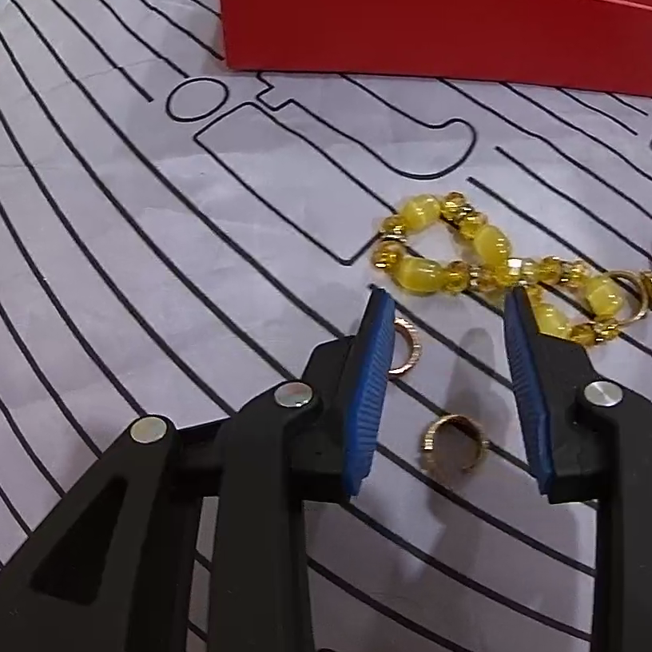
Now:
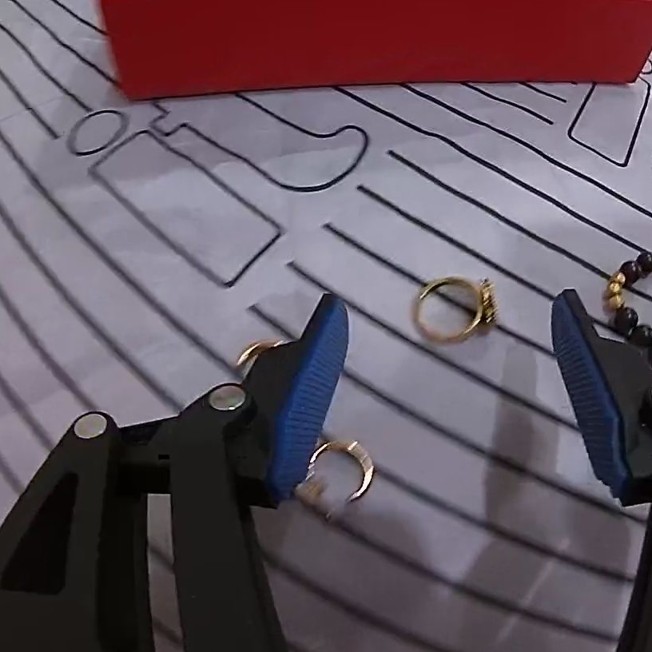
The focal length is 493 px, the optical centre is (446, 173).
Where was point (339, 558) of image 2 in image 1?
[451, 529]
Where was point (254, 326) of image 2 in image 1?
hidden
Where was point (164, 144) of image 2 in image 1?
[273, 118]
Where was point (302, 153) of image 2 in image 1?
[414, 142]
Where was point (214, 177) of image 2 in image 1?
[329, 157]
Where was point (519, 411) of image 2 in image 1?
hidden
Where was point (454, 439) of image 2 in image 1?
hidden
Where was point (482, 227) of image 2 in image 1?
[580, 226]
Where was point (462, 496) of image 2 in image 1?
hidden
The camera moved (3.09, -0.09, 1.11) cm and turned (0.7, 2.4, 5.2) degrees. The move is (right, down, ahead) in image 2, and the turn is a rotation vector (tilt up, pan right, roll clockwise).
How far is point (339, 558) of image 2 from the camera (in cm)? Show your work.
Same point in image 1: (451, 529)
Lens distortion: too large to triangulate
Estimated depth: about 8.9 cm
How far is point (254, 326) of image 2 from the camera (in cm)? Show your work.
Same point in image 1: hidden, so can't triangulate
Estimated depth: about 12.6 cm
